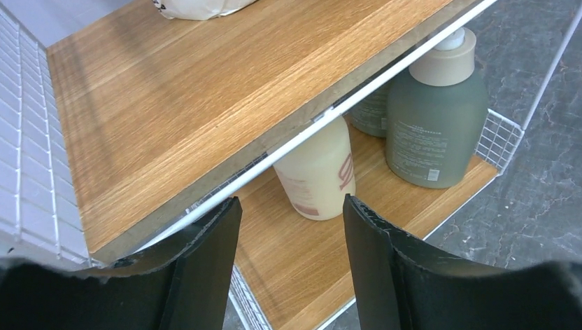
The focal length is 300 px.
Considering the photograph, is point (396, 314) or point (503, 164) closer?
point (396, 314)

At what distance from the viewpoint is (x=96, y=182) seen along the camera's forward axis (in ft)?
0.376

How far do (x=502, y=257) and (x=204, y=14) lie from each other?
1.076 feet

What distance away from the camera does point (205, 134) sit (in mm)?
113

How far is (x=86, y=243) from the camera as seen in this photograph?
3.95 inches

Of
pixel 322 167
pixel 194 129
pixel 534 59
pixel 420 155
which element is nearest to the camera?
pixel 194 129

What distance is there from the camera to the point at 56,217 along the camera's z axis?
9.9 cm

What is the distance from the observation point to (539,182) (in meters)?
0.319

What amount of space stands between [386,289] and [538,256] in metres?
0.292

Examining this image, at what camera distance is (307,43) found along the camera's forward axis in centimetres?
13.0

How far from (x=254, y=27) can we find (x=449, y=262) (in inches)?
5.20

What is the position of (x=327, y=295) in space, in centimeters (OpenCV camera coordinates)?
(3.6, 12.9, 29.7)

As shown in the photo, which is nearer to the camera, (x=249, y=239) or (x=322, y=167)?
(x=322, y=167)

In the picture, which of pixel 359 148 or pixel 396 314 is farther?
pixel 359 148

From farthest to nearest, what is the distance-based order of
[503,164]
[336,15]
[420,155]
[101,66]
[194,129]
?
[503,164] > [420,155] > [101,66] > [336,15] > [194,129]

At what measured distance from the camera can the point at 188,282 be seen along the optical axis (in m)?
0.076

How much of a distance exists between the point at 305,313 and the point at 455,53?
0.851 feet

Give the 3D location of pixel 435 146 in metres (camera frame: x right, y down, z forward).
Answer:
(0.132, -0.017, 0.273)

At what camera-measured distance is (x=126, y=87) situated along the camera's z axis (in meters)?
0.147

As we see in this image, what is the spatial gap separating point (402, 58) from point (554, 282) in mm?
122

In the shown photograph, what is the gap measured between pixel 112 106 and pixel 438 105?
224 millimetres

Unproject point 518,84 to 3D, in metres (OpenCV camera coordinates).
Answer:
(0.307, -0.109, 0.400)

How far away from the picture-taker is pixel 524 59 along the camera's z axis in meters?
0.422
